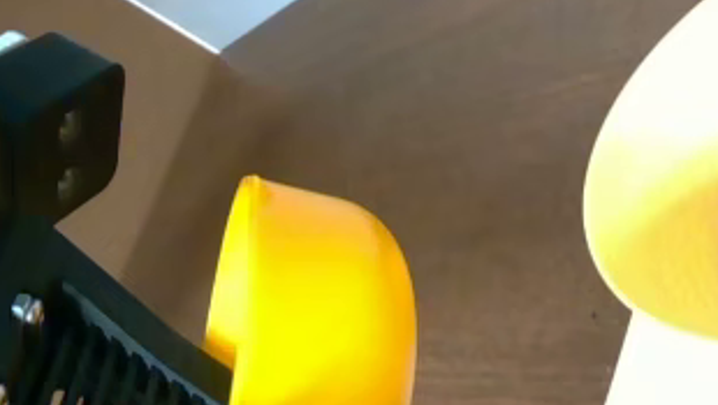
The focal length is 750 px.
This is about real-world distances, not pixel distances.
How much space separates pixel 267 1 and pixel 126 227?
0.313 m

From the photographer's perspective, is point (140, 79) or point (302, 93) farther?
point (140, 79)

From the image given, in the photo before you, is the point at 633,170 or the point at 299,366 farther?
the point at 633,170

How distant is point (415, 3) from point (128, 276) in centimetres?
46.7

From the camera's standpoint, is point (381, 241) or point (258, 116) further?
point (258, 116)

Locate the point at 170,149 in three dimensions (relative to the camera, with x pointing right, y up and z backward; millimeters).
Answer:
(-240, 68, -943)

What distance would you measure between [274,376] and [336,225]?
1.08 inches

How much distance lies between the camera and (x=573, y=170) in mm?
389

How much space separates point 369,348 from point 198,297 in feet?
1.910

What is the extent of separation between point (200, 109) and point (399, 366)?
877mm

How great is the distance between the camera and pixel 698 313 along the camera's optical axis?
0.720ft

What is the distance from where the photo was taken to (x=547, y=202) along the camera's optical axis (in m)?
0.390

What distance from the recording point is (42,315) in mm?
139

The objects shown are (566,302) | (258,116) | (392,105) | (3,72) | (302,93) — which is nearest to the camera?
(3,72)

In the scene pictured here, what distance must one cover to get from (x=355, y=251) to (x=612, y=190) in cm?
15.0

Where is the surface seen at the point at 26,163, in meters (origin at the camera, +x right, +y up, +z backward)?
(-0.078, 0.010, -0.169)

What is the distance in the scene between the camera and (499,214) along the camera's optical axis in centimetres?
41.4

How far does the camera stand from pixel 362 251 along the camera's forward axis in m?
0.120

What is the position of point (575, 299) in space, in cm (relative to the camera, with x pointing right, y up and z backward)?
(9.1, -4.3, -34.6)

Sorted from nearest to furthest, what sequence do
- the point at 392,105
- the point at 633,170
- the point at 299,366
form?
the point at 299,366
the point at 633,170
the point at 392,105

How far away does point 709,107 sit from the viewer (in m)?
0.258

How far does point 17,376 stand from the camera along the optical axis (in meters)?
0.128

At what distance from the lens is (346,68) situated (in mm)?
660
